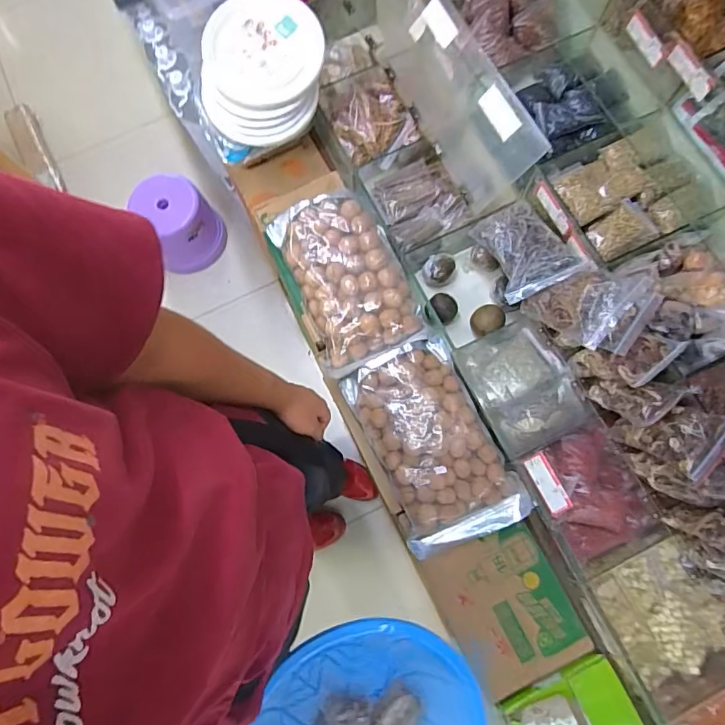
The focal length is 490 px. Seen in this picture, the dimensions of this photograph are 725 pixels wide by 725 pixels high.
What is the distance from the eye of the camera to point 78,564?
22.1cm

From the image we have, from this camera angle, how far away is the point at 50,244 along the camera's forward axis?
299mm

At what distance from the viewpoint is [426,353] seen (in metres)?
0.853

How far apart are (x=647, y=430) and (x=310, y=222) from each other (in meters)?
0.631

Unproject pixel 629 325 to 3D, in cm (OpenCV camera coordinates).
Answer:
(38.1, -5.3, 70.1)

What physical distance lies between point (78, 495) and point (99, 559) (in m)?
0.034

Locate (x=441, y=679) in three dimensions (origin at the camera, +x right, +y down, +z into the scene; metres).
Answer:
(0.117, 0.471, 0.732)

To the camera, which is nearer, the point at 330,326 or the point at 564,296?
the point at 564,296

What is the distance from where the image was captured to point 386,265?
862 mm

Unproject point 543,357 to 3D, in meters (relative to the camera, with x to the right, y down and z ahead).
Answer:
(0.302, -0.008, 0.821)

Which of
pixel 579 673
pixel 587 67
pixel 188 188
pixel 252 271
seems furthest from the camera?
pixel 252 271

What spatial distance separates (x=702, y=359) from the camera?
0.739 m

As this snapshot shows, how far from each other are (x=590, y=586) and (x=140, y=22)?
4.654ft

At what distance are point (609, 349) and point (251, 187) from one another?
0.760 meters

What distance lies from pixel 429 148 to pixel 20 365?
0.887 meters

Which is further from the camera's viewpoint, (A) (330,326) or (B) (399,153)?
(B) (399,153)

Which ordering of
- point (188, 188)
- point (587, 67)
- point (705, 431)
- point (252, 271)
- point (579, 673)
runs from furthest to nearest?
point (252, 271) → point (188, 188) → point (587, 67) → point (579, 673) → point (705, 431)

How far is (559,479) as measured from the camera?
2.606 ft

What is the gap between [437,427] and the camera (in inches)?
31.23

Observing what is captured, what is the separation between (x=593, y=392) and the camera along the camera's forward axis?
76.5 centimetres

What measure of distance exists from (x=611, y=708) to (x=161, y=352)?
0.814m

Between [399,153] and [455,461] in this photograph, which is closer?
[455,461]

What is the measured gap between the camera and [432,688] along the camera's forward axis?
0.745m
